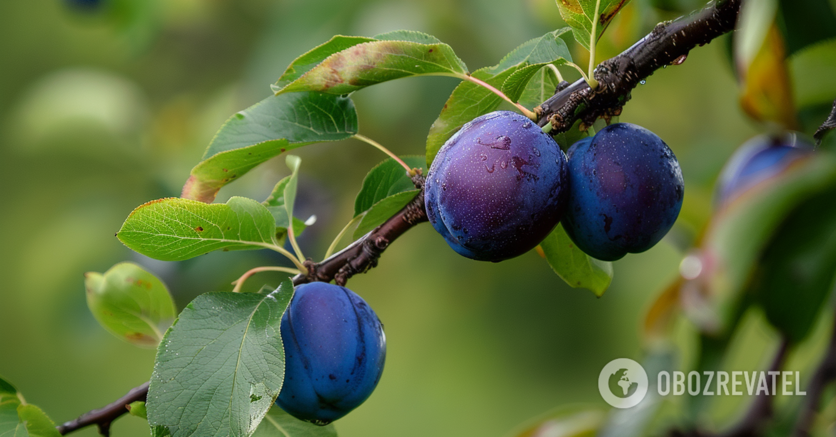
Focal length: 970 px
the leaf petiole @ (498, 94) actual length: 2.8 centimetres
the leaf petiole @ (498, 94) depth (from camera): 30.2 centimetres
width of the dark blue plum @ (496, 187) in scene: 4.2 centimetres
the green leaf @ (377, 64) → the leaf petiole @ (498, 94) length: 4.0 centimetres
